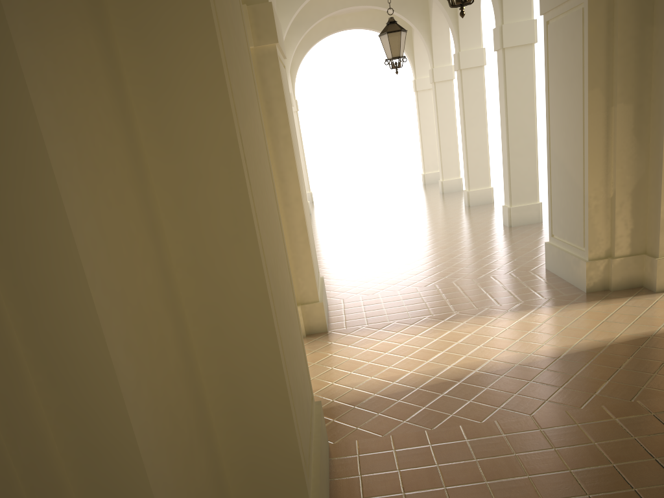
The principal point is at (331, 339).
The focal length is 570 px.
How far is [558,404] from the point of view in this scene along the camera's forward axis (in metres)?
4.94

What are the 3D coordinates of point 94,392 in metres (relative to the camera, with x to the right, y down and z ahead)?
(-0.86, 0.19, 2.06)

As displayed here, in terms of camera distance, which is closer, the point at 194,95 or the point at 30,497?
the point at 30,497

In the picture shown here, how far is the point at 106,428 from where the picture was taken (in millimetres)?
2113

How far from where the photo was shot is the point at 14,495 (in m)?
1.91

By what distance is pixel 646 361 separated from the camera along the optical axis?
17.9ft

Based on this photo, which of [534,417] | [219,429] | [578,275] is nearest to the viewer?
[219,429]

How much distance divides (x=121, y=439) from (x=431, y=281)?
7.69m

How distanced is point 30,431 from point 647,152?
24.5 feet

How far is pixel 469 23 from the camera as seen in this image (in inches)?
571

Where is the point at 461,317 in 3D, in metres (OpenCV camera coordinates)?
(1.70, -0.29, 7.46)

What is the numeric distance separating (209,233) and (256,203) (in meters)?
0.33

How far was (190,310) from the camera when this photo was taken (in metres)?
3.00

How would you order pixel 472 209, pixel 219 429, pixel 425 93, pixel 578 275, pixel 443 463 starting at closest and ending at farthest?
pixel 219 429 → pixel 443 463 → pixel 578 275 → pixel 472 209 → pixel 425 93

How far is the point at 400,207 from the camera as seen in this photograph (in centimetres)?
1817

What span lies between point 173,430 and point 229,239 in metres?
0.99

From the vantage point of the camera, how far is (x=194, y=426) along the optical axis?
9.40 feet

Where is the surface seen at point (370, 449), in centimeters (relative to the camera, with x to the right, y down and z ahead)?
(32, 91, 474)

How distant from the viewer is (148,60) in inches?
102

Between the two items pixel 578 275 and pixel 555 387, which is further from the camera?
pixel 578 275

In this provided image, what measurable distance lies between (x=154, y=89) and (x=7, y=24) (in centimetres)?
101

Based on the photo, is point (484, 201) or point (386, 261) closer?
point (386, 261)

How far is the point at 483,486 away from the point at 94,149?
10.7 feet
